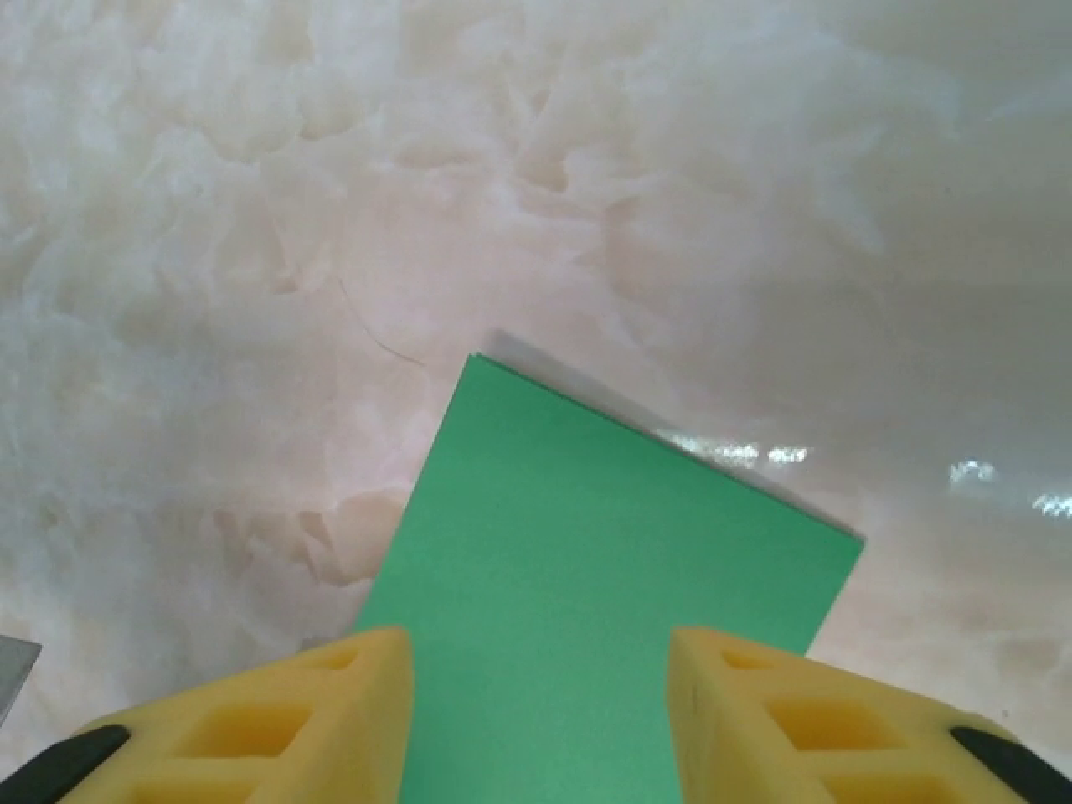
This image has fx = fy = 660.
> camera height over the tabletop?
The camera is at 0.144 m.
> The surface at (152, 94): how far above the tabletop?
It's 0.000 m up.
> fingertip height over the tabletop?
The tips are 0.059 m up.
